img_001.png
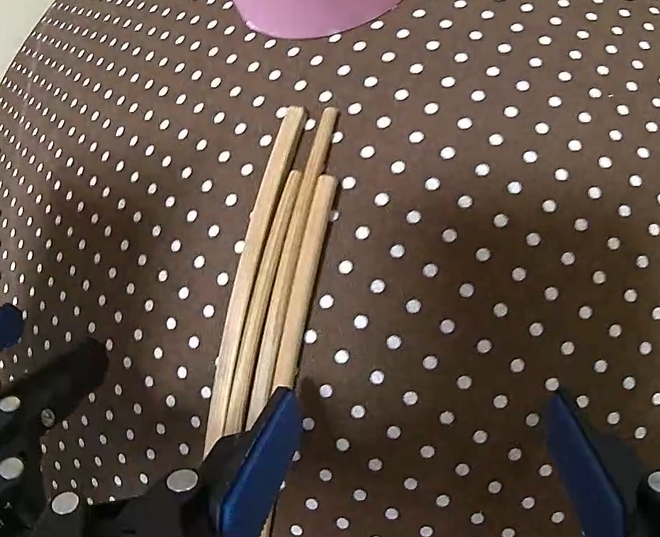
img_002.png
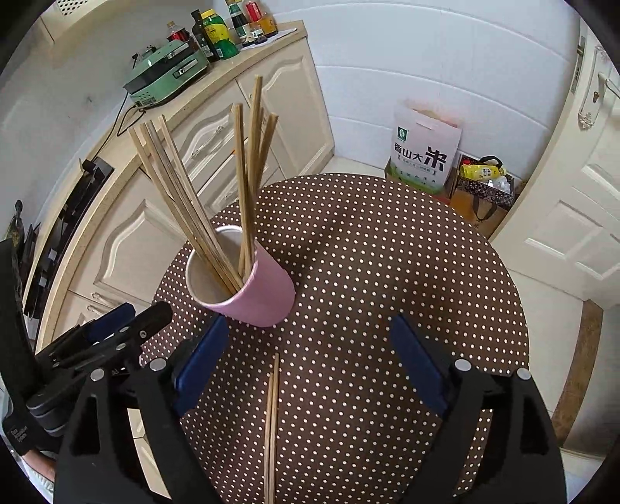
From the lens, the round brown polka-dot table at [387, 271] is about 26.6 cm away.
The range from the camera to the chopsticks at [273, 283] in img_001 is 11.3 cm.
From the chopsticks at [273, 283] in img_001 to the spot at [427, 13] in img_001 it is 9.3 cm.
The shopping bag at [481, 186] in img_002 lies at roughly 68.4 cm from the camera.
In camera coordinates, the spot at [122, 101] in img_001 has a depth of 14.3 cm.
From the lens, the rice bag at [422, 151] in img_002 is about 73.4 cm away.
